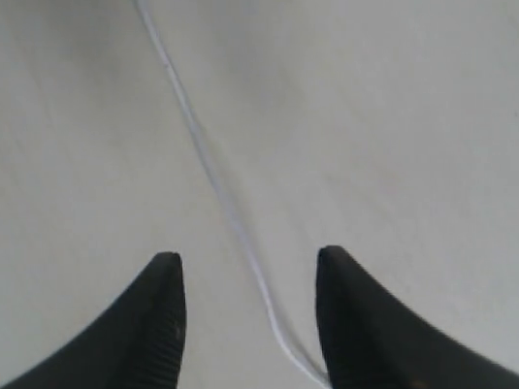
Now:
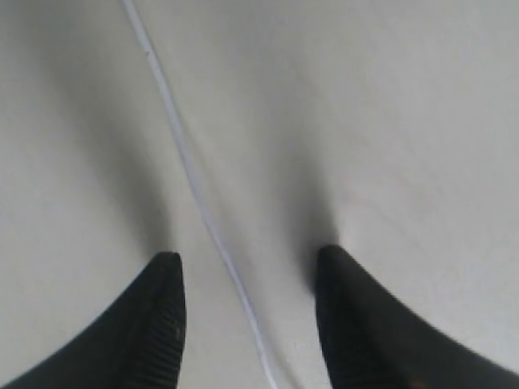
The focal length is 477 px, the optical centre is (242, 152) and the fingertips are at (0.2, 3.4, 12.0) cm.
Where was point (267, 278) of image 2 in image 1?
[272, 247]
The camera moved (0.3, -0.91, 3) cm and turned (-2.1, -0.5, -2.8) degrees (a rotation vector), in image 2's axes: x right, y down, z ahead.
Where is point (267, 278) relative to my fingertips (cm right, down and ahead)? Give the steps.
Match in image 1: (272, 247)
Lens distortion: small
Corrected for the turn = (272, 247) rotated by (2.1, 0.5, 2.8) degrees = (272, 230)
Parallax in y = 230 - 278 = -48 px
Pixels from centre = 230 - 152 = 78 px
Depth = (focal length * move down - pixels from centre * move ahead) / parallax = (477 * (-0.91) - 78 * 3) / (-48) = (-434.07 - 234) / (-48) = -668.07 / (-48) = 13.9 cm
Right of the camera = (x - centre x) * depth / focal length = (267 - 242) * 13.9 / 477 = 0.7 cm
Down from the camera = (y - centre y) * depth / focal length = (278 - 152) * 13.9 / 477 = 3.7 cm
Offset = (right, down, depth) - fingertips = (0.7, 3.7, 13.9) - (0.2, 3.4, 12.0) = (0.5, 0.3, 1.9) cm
Would the fingertips close on that exact spot? no
